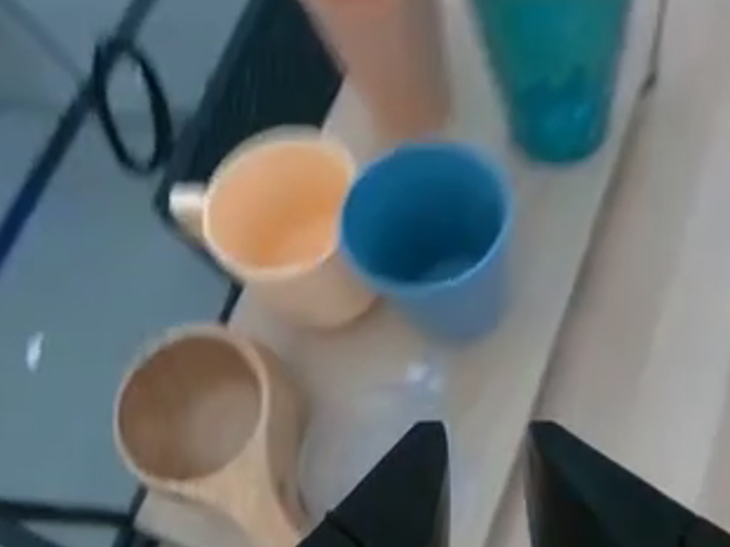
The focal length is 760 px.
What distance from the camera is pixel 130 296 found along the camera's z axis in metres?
1.597

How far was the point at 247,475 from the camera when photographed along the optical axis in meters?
0.366

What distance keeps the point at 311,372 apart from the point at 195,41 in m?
1.646

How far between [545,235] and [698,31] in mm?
220

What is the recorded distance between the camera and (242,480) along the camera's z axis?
0.366m

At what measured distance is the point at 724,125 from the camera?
503 millimetres

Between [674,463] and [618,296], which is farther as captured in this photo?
[618,296]

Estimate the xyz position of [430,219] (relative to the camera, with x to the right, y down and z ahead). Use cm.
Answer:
(3.6, -2.8, 40.8)

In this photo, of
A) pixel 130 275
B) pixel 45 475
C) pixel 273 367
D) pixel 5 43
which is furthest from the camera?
pixel 5 43

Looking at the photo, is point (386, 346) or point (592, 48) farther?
point (386, 346)

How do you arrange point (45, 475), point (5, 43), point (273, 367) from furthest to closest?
1. point (5, 43)
2. point (45, 475)
3. point (273, 367)

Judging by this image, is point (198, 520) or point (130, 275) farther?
point (130, 275)

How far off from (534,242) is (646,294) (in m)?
0.083

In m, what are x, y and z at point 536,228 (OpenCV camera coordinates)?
(0.103, -0.026, 0.454)

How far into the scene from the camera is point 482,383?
0.421 meters

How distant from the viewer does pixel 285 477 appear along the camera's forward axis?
0.382 m

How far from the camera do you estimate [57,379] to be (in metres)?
1.553

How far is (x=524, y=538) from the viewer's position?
42.0 cm

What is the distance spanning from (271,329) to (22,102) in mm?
1705

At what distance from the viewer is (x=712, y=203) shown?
48.1cm

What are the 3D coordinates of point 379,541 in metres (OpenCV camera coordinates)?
(0.001, 0.025, 0.068)

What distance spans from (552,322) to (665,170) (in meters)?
0.154

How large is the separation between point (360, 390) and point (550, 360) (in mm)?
121
